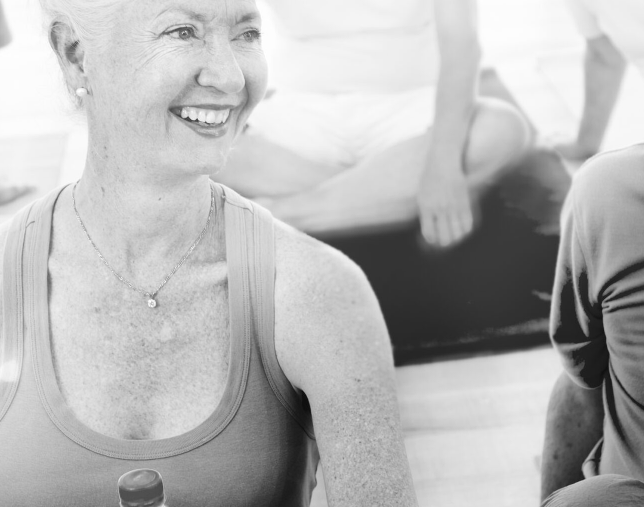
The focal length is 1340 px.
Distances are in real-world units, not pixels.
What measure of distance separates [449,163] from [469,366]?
0.52 meters

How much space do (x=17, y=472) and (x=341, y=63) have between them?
1934mm

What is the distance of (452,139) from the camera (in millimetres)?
3285

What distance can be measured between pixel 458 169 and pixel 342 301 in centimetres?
183

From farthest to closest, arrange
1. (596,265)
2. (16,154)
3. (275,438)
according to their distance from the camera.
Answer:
1. (16,154)
2. (596,265)
3. (275,438)

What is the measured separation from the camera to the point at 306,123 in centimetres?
324

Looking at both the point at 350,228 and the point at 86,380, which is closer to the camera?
the point at 86,380

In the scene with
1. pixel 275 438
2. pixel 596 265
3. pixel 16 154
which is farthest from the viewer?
pixel 16 154

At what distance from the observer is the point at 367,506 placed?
148 centimetres

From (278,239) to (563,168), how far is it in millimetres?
1928

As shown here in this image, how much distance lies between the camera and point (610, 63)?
3.31 metres

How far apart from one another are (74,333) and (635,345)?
746mm

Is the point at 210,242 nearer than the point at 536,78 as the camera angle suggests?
Yes

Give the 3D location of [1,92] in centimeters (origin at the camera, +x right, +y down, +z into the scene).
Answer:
(-76, -38, 314)

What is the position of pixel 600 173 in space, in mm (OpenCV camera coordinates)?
(378, -109, 1846)

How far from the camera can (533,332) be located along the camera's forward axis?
343 centimetres

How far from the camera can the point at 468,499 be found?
109 inches

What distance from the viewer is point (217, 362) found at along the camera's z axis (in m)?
1.52

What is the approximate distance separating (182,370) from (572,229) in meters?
0.65

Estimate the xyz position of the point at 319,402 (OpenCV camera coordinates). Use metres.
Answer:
(0.00, 0.17, 1.49)

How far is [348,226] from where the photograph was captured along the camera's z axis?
3.31 m

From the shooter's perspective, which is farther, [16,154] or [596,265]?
[16,154]

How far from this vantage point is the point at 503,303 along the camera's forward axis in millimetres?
3407
